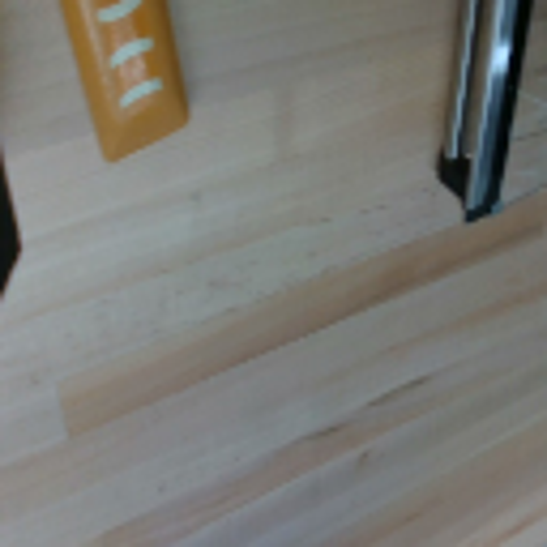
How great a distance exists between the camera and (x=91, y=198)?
30.1 centimetres

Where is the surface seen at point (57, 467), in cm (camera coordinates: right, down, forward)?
(-14.6, 9.9, 35.8)

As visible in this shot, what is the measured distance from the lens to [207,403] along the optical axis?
0.39 metres

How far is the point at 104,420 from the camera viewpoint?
358 millimetres

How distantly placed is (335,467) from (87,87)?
1.047ft

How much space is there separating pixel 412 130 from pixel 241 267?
0.446 ft

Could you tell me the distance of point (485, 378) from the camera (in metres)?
0.51

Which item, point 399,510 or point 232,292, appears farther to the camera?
point 399,510

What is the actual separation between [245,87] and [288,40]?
0.03m

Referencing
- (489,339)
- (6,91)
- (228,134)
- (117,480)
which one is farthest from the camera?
(489,339)

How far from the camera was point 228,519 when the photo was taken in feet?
1.45

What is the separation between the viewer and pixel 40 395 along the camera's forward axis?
0.33m

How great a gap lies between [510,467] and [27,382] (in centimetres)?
49.9

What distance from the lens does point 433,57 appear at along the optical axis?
34.6 centimetres

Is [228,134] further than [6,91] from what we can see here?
Yes

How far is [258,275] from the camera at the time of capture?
1.190 ft

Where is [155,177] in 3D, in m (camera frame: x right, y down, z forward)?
(-0.069, -0.042, 0.311)

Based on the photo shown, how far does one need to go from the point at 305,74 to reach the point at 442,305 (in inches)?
7.97

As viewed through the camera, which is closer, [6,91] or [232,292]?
[6,91]

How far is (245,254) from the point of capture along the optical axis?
353mm

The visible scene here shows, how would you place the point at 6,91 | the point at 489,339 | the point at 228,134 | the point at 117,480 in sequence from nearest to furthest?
1. the point at 6,91
2. the point at 228,134
3. the point at 117,480
4. the point at 489,339

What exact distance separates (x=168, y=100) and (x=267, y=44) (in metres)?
0.07

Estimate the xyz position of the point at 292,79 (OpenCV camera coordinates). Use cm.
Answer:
(1.1, -8.8, 32.0)
